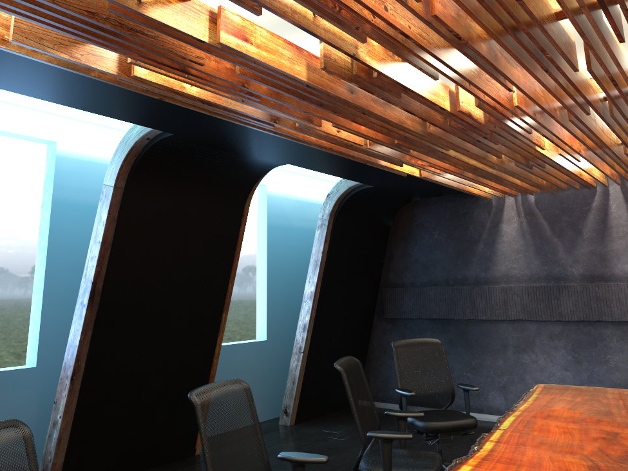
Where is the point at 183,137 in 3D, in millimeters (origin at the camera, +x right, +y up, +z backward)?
(-1142, 851, -4866)

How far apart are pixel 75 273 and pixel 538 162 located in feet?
16.0

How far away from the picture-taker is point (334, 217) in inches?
305

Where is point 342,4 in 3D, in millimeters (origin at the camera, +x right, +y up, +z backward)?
(123, 997, -2343)

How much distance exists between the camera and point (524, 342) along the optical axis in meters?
7.67

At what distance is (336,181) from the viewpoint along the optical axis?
9.76 metres

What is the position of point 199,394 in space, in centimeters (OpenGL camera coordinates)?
(-59, -81, -305)

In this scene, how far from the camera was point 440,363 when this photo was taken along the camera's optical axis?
5.88 m

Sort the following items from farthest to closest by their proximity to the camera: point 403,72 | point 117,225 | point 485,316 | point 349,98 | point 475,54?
point 485,316, point 117,225, point 349,98, point 403,72, point 475,54

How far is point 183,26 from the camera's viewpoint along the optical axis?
259 centimetres

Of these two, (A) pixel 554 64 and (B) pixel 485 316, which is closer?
(A) pixel 554 64

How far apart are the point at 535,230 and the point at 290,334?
3.82 meters

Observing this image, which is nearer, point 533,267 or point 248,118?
point 248,118

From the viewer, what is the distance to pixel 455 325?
27.1ft

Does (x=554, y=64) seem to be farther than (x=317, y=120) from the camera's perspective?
No

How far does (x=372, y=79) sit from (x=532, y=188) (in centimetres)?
474

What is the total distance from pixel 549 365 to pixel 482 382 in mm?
949

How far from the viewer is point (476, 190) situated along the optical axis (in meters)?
7.42

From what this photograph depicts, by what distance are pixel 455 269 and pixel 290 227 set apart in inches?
101

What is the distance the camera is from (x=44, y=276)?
5744mm

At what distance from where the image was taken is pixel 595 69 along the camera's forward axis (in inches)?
127

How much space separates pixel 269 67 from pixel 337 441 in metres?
5.21

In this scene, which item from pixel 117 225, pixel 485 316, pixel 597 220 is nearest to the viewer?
pixel 117 225
